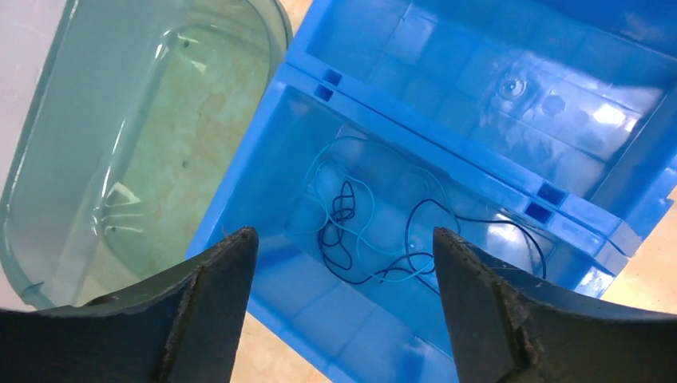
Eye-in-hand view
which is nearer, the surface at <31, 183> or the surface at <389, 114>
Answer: the surface at <389, 114>
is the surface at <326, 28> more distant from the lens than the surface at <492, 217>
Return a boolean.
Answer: false
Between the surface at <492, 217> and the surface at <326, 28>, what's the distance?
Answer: ~19.0 centimeters
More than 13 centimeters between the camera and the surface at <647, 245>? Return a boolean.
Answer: true
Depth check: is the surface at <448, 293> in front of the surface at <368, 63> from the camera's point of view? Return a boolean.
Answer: true
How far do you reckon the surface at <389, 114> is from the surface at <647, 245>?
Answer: ~21.7 centimeters
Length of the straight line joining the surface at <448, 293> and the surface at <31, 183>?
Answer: ~44.0 centimeters
